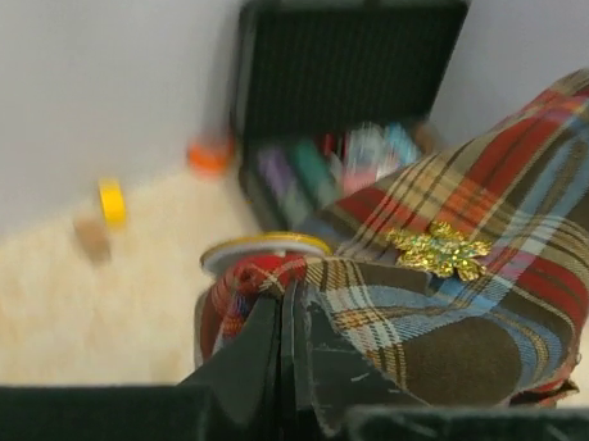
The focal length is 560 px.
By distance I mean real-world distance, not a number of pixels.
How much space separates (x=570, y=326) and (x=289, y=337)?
150 mm

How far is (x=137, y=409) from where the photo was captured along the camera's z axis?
33mm

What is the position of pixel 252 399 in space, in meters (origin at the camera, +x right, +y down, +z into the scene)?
(-0.006, 0.024, 0.075)

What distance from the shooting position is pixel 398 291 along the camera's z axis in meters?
0.184

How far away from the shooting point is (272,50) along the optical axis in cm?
67.8

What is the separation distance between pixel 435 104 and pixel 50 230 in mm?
637

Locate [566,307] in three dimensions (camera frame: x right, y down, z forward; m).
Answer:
(0.104, 0.033, 0.212)

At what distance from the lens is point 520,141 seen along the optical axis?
0.243 metres

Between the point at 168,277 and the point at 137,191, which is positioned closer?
the point at 168,277

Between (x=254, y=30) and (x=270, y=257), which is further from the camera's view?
(x=254, y=30)

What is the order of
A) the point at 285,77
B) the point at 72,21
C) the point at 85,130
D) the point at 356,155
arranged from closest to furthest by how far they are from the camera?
the point at 72,21 → the point at 85,130 → the point at 285,77 → the point at 356,155

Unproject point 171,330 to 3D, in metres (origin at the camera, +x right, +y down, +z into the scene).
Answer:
(-0.142, 0.127, 0.638)

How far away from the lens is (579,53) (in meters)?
0.739

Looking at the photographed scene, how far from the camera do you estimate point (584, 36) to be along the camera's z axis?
0.725 meters

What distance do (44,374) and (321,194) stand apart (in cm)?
39.3

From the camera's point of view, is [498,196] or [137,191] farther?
[137,191]

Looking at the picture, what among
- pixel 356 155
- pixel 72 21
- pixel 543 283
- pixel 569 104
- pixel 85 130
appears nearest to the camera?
pixel 543 283

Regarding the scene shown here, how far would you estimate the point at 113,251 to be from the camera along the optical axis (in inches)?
26.92

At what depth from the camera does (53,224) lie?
687 mm

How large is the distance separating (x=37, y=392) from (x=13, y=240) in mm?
705

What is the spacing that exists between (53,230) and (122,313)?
14.6 cm

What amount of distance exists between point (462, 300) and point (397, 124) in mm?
700

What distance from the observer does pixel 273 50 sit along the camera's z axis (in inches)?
26.75
